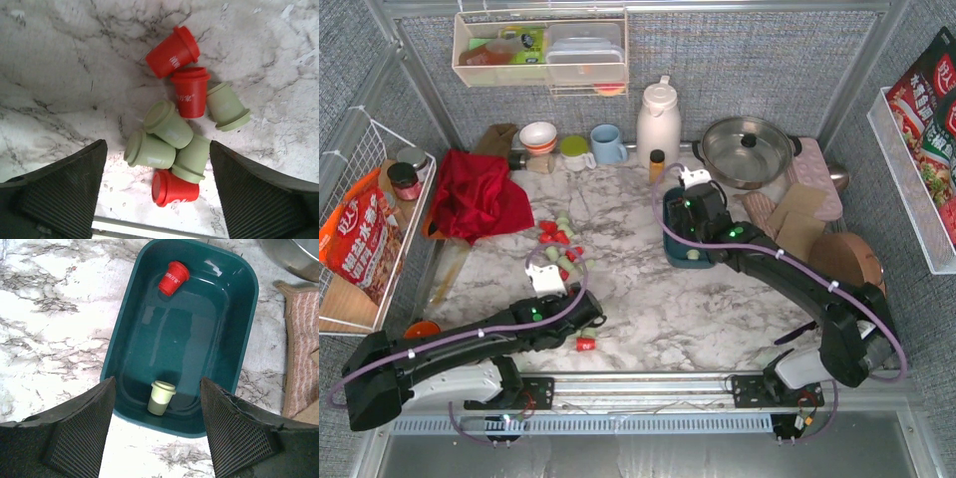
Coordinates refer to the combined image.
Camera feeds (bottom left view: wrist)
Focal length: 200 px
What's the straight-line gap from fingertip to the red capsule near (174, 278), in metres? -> 0.191 m
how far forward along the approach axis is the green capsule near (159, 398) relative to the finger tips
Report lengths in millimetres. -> 49 mm
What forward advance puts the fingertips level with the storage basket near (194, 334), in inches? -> 5.7 in
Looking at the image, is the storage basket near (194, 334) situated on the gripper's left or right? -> Right
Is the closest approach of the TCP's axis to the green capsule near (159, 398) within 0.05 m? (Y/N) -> N
